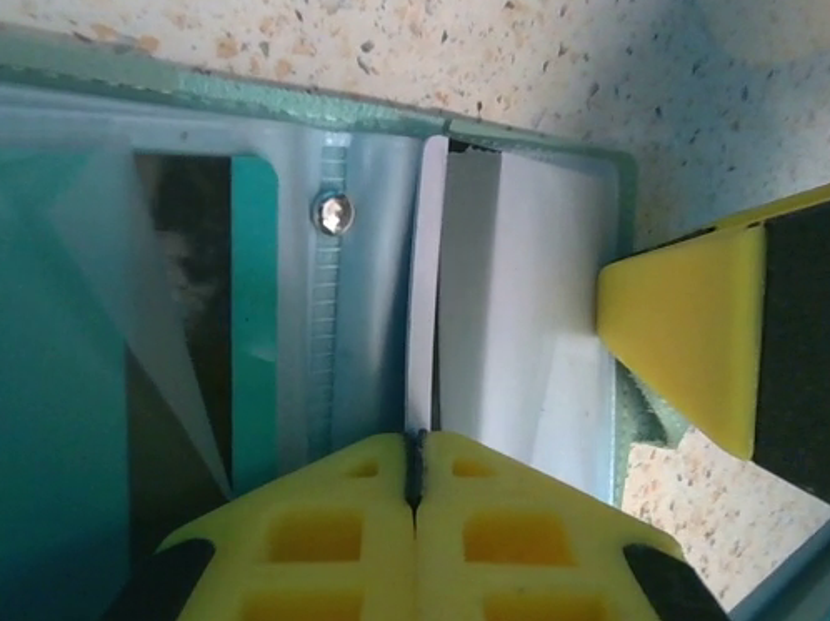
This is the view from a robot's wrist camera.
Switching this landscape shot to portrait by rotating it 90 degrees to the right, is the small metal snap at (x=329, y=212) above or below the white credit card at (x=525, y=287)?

Above

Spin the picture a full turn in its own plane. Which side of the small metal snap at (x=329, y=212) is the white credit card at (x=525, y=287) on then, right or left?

Right

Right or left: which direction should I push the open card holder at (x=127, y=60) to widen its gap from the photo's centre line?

Left

